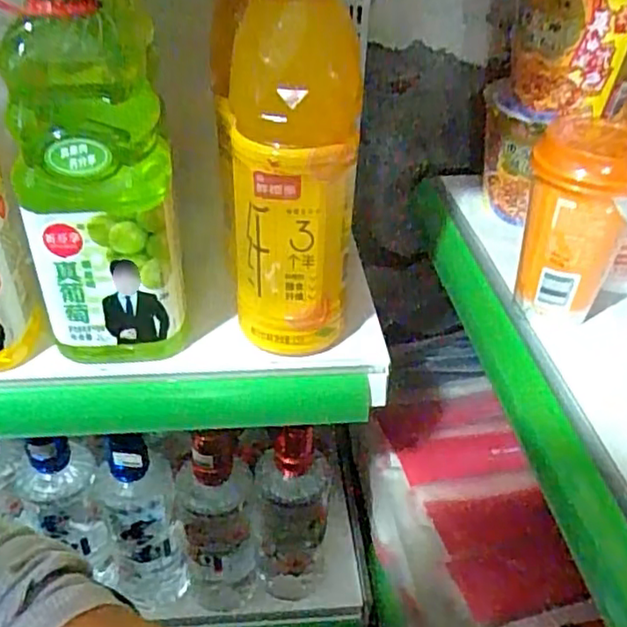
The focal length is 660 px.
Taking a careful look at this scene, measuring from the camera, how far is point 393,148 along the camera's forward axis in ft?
2.970

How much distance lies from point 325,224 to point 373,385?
0.146m

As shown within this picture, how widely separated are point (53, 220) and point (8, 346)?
0.425ft

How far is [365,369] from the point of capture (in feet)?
1.809

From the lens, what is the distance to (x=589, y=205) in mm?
439

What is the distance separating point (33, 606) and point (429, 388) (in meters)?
0.556

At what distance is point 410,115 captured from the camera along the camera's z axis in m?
0.884

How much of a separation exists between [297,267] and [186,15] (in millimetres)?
186

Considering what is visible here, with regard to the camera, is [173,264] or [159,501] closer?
[173,264]

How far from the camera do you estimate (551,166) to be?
44.3 cm

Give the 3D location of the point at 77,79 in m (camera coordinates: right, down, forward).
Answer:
(-0.146, -0.144, 0.413)

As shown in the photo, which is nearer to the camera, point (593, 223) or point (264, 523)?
point (593, 223)

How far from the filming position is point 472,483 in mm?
668

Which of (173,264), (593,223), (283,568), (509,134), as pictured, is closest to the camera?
(593,223)

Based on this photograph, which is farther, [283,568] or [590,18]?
[283,568]

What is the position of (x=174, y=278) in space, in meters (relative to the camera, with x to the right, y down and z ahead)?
(-0.107, -0.027, 0.507)

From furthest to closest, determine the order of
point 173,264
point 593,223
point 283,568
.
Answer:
point 283,568 → point 173,264 → point 593,223

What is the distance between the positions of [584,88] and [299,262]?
26.9cm

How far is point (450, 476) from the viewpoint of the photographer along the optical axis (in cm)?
67.4

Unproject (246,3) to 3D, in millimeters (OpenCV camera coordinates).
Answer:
(-47, -214, 469)

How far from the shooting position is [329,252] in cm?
51.1

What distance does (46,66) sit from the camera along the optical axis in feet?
1.361

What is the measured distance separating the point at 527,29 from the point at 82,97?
0.363 metres
